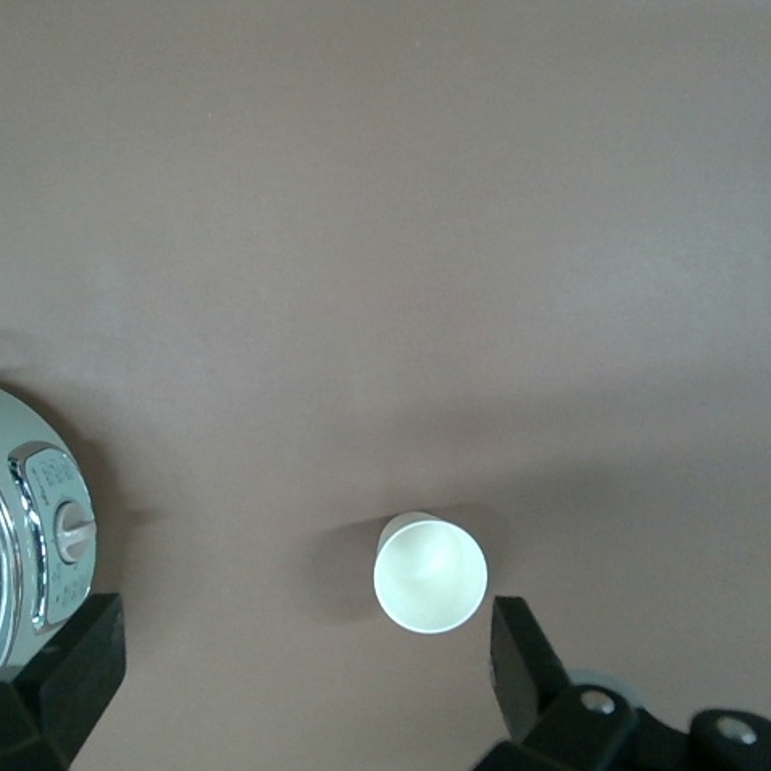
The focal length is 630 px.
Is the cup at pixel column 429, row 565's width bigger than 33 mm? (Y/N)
Y.
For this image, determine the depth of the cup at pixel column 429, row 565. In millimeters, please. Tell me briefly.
The cup at pixel column 429, row 565 is at a depth of 438 mm.
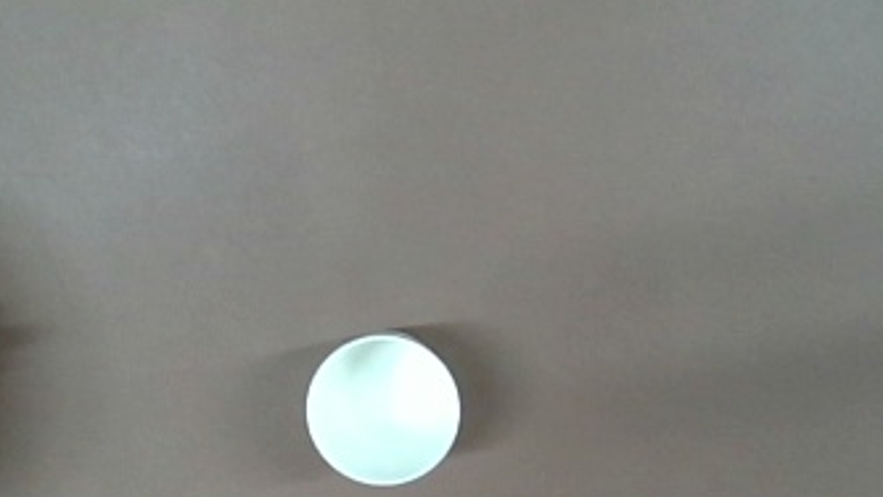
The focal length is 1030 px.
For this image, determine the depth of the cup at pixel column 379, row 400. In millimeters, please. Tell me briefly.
The cup at pixel column 379, row 400 is at a depth of 527 mm.
